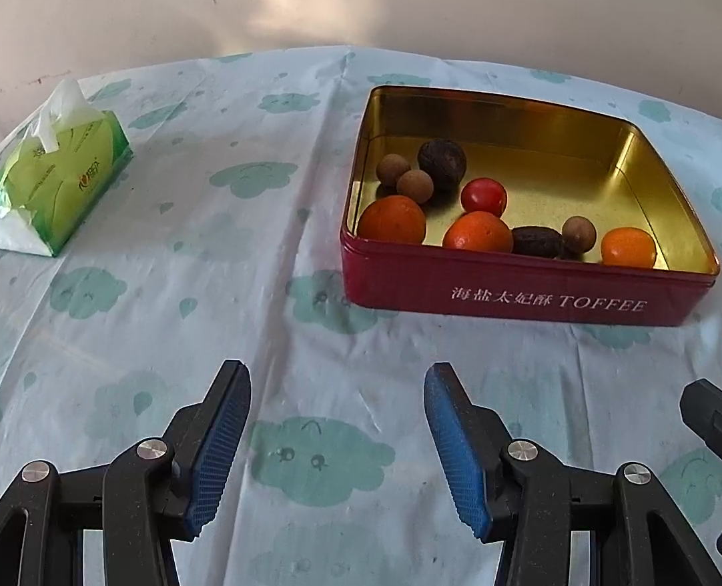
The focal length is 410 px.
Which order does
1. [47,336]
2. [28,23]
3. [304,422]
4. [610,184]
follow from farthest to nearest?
[28,23]
[610,184]
[47,336]
[304,422]

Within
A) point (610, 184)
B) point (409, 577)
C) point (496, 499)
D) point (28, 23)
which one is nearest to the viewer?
point (496, 499)

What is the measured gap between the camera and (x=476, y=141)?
0.325 m

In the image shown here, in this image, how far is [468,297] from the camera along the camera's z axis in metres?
0.211

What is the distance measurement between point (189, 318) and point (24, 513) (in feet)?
0.595

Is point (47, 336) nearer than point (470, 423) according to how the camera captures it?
No

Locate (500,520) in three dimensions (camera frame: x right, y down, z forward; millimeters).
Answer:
(26, 43, 66)

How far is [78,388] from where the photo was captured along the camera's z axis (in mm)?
193

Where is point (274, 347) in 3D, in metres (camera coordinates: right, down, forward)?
(-0.046, 0.029, 0.214)

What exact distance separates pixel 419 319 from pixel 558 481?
15.8cm

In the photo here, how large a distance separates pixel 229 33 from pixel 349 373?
624mm

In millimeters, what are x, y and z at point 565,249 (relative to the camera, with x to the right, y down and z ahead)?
(138, -27, 251)

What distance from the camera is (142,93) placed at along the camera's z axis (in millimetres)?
419

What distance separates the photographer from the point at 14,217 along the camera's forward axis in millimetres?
222

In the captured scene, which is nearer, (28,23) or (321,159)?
(321,159)

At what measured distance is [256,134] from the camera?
0.341 m

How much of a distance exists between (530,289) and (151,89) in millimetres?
490

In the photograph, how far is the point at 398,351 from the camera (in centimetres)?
21.3

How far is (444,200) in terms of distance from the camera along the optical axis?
28.1 centimetres

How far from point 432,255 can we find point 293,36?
0.552 metres

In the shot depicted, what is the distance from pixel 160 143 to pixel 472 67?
1.192 feet

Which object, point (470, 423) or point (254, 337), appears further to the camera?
point (254, 337)

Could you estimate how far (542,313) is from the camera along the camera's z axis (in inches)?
8.50
